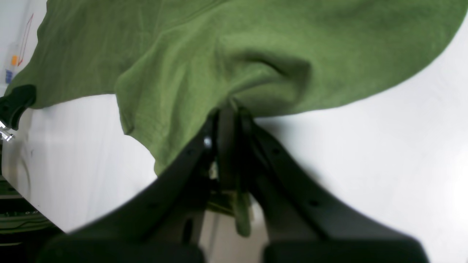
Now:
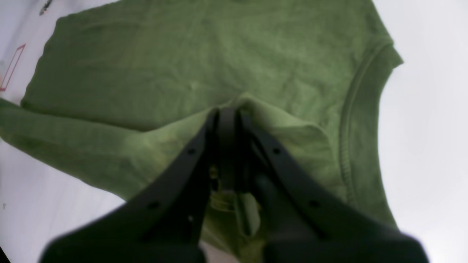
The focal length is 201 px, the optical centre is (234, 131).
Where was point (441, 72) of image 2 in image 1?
out of view
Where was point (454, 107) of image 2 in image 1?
out of view
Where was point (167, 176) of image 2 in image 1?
on the gripper
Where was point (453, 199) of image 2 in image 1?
out of view
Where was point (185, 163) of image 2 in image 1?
on the gripper
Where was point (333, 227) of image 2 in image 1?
on the gripper
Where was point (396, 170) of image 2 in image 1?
out of view
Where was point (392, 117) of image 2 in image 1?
out of view
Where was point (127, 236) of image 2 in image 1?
on the gripper
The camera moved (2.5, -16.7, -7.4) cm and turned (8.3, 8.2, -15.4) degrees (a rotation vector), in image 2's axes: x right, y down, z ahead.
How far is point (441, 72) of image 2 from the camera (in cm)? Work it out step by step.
Same point in image 1: out of view, so can't triangulate
Depth ≈ 16.1 cm
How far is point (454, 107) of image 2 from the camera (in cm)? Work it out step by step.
Same point in image 1: out of view, so can't triangulate
Depth ≈ 15.3 cm
